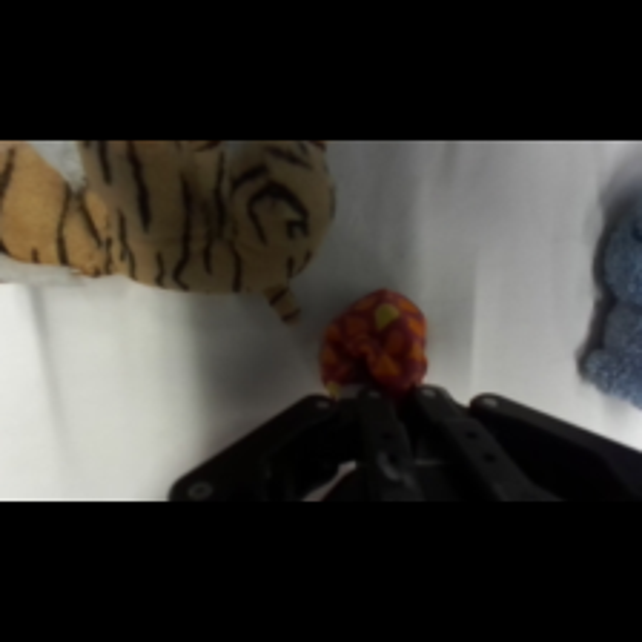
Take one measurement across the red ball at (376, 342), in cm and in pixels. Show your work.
Physical size ≈ 4.3 cm
Edge pixels: (322, 342), (425, 342)
Size in the image = 425 - 322 = 103 px
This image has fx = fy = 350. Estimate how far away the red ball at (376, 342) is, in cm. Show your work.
Distance from the camera = focal length × physical size / size in the image = 350 × 4.3 / 103 = 14.6 cm
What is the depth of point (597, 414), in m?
0.207
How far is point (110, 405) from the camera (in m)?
0.171
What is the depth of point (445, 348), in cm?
18.8
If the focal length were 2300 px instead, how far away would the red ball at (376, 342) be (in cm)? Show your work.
Distance from the camera = focal length × physical size / size in the image = 2300 × 4.3 / 103 = 96.0 cm
